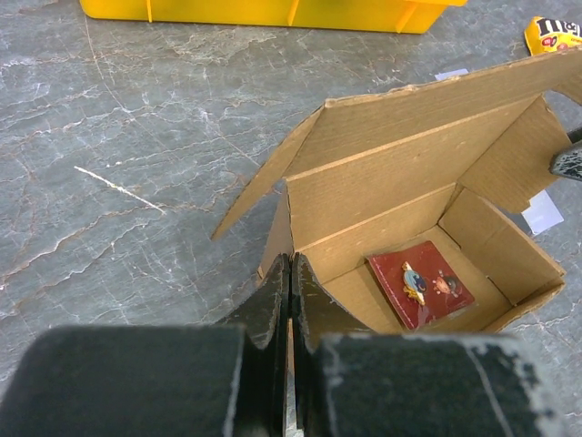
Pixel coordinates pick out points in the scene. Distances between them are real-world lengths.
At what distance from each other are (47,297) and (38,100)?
0.143 meters

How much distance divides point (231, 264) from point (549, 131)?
21.4 centimetres

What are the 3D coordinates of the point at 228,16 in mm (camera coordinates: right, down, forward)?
(-61, -181, 317)

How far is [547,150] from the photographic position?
0.207 m

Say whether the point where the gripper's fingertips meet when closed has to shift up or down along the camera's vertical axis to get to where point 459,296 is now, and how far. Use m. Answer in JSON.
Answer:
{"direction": "down", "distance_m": 0.039}

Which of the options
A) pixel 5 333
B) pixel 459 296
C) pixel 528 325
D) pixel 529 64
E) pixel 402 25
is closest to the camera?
pixel 529 64

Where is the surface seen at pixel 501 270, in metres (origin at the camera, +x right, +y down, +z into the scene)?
(0.156, 0.039, 0.270)

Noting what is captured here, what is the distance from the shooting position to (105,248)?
0.764ft

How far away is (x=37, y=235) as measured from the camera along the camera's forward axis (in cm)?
22.4

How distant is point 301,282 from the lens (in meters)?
0.112

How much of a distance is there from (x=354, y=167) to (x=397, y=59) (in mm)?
280

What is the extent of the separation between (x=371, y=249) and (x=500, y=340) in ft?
0.762

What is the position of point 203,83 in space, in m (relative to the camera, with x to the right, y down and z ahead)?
(-0.079, -0.114, 0.299)

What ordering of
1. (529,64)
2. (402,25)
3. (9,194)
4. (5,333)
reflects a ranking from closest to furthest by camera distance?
(529,64), (5,333), (9,194), (402,25)

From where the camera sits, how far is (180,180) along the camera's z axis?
264mm

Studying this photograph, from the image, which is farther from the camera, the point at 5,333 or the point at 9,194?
the point at 9,194

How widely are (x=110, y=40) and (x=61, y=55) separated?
0.128ft

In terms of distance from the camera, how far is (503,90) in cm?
16.0

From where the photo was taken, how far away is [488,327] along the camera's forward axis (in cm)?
26.3

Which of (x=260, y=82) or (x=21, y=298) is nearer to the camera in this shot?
(x=21, y=298)

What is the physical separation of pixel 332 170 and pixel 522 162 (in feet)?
0.478

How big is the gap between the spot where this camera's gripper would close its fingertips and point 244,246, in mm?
116

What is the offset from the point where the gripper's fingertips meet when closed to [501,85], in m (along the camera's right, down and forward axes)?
(0.091, -0.078, 0.004)

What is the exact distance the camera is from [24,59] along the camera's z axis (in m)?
0.261

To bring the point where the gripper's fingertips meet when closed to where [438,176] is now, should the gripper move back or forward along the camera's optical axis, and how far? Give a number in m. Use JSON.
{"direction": "forward", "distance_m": 0.077}

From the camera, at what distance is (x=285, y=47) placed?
33.8cm

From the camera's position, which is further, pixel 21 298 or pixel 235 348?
pixel 21 298
